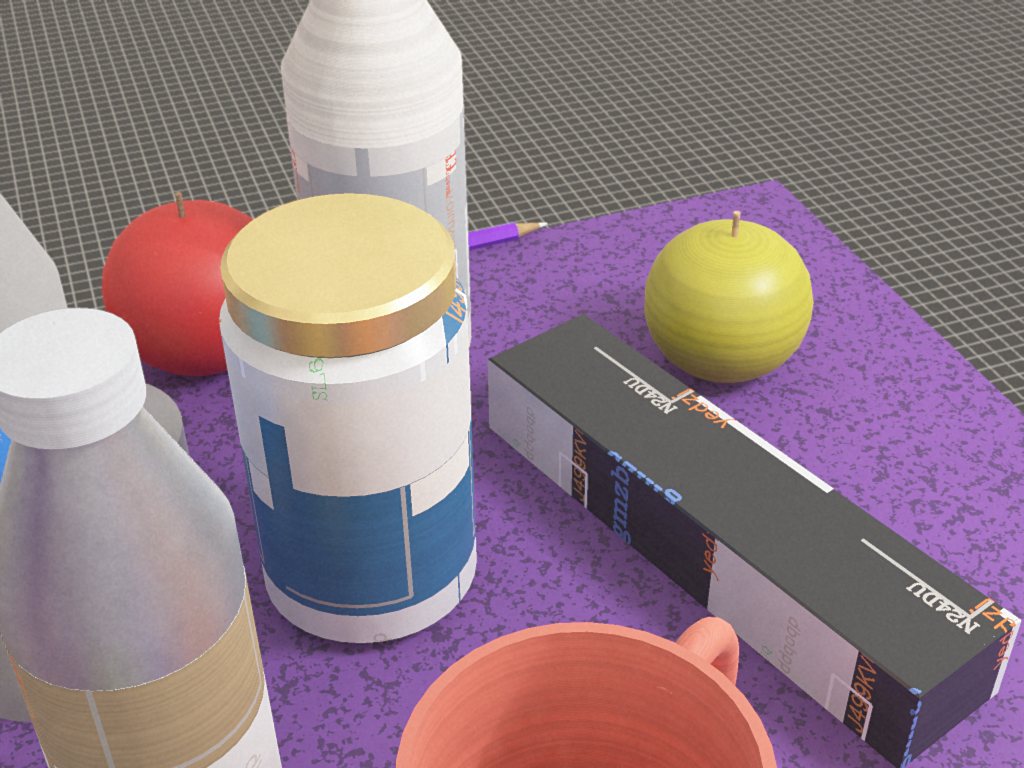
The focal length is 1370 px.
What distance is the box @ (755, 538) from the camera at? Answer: 0.43 m
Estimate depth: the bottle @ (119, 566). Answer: 0.28 m
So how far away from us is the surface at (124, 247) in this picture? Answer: 0.52 m
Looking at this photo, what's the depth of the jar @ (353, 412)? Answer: 0.38 m
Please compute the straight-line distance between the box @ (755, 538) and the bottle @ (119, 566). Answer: 0.22 m
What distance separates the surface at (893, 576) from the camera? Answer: 0.42 m
